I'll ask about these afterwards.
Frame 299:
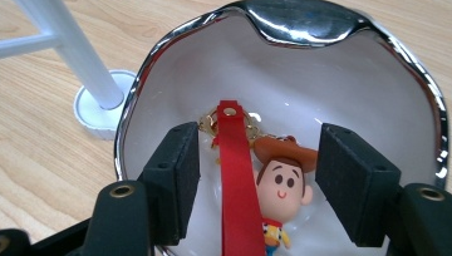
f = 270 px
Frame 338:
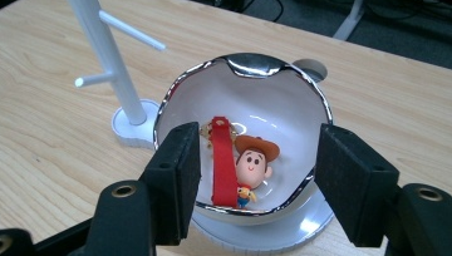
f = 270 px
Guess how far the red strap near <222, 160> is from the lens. Roughly 8.6 inches
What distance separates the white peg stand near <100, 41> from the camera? Roughly 8.9 inches
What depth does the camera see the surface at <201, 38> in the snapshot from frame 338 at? Roughly 16.6 inches
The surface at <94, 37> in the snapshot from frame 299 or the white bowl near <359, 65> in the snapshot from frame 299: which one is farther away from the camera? The surface at <94, 37> in the snapshot from frame 299
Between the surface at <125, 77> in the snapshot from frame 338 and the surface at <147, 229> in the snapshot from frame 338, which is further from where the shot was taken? The surface at <125, 77> in the snapshot from frame 338
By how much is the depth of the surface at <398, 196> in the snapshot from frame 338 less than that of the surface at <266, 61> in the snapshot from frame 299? 3.8 inches
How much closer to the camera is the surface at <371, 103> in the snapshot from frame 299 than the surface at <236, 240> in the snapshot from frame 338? 3.3 inches
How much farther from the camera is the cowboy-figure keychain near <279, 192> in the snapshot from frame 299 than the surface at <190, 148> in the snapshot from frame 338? 1.8 inches
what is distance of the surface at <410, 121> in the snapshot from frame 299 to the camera Roughly 4.4 inches
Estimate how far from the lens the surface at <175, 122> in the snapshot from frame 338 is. Roughly 9.0 inches
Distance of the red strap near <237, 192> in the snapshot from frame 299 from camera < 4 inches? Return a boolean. False
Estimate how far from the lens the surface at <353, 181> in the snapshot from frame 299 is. Roughly 3.1 inches
